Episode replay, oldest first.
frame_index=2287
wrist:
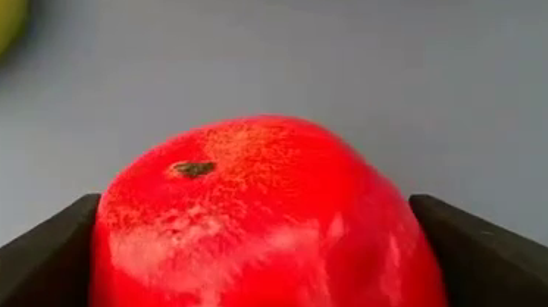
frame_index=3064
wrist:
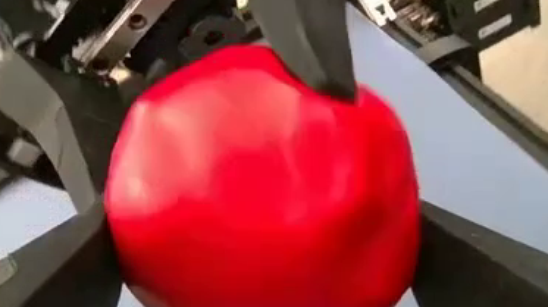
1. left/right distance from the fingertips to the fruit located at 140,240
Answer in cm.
In the left-right direction, the fruit located at 140,240 is displaced from the claw by 2.4 cm to the left.
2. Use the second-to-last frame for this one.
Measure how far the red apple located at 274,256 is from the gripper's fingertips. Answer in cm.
Measured at the fingertips, my distance to the red apple located at 274,256 is 3.9 cm.
